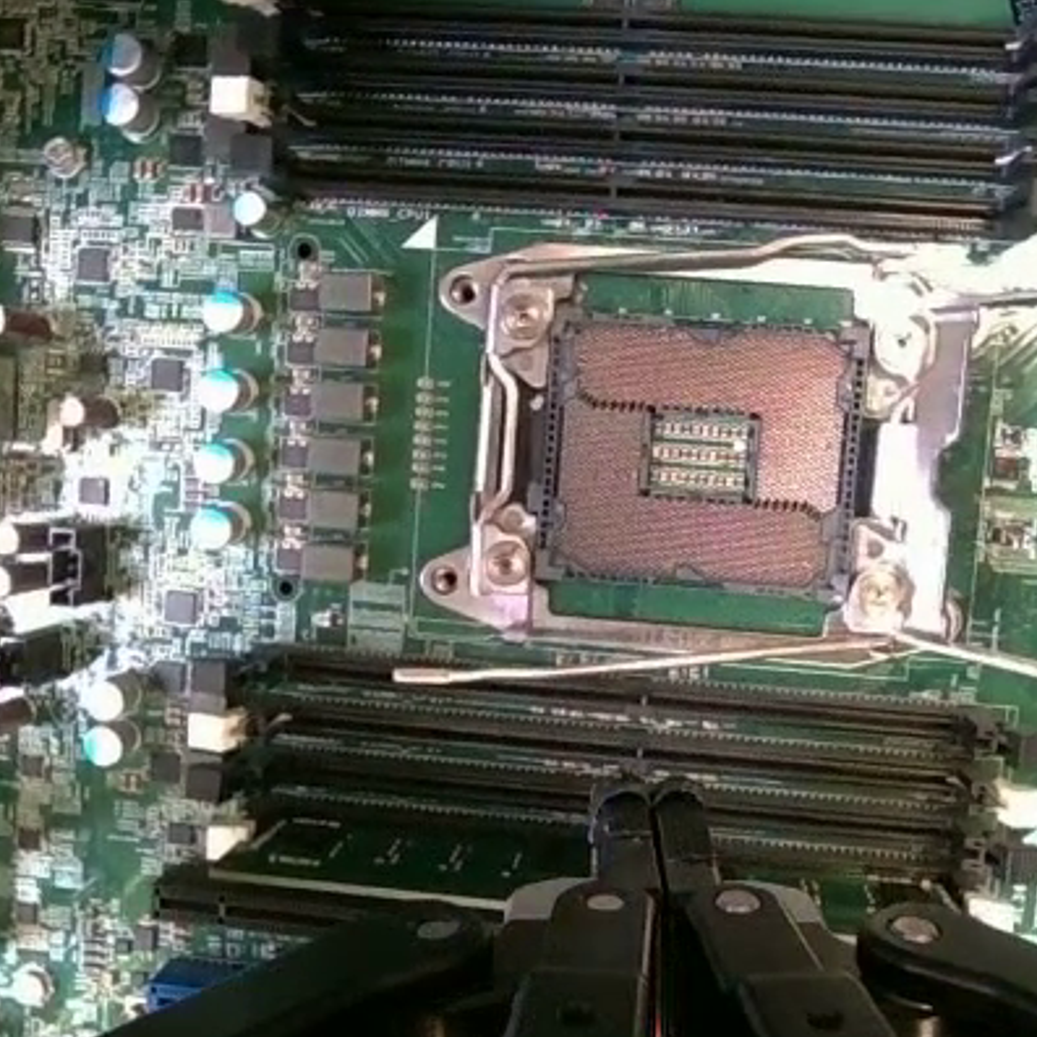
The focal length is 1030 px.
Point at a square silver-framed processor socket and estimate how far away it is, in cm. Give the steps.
Position in the image: (696, 455)
Edges: (862, 637), (894, 246)
Apparent size = sqrt((894 - 862)**2 + (637 - 246)**2) = 392 px
Physical size ~ 7.3 cm
Distance = focal length * physical size / apparent size = 1030 * 7.3 / 392 = 19.2 cm
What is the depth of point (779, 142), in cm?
19.0
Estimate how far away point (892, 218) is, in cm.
18.8
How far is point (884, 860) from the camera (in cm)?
19.6
